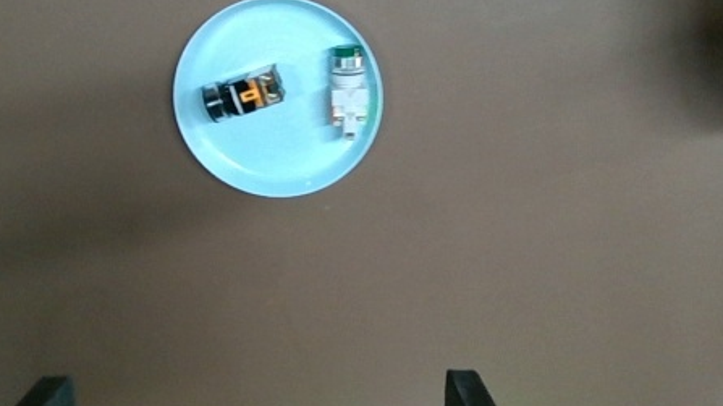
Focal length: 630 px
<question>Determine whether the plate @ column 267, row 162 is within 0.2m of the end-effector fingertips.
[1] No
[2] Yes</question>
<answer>[1]</answer>
